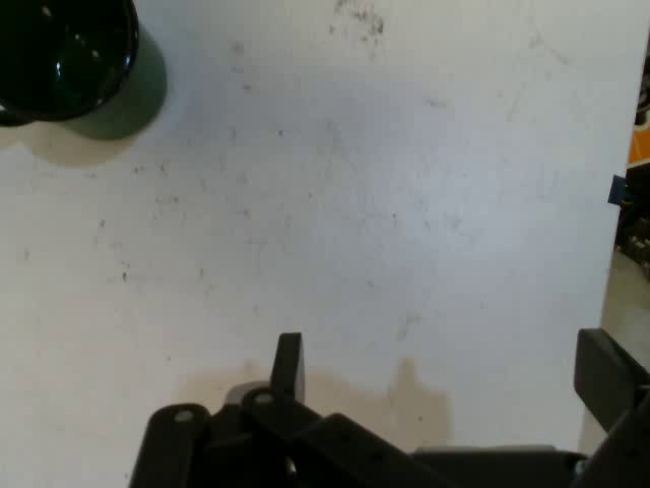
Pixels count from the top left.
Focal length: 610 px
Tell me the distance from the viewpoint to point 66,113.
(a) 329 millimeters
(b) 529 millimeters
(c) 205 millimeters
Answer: a
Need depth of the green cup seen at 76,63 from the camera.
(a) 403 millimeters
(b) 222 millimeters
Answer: a
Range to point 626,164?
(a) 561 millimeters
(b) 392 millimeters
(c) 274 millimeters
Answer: b
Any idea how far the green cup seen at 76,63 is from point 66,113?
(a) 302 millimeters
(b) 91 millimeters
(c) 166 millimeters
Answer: b
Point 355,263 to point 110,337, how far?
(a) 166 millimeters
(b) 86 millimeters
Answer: a
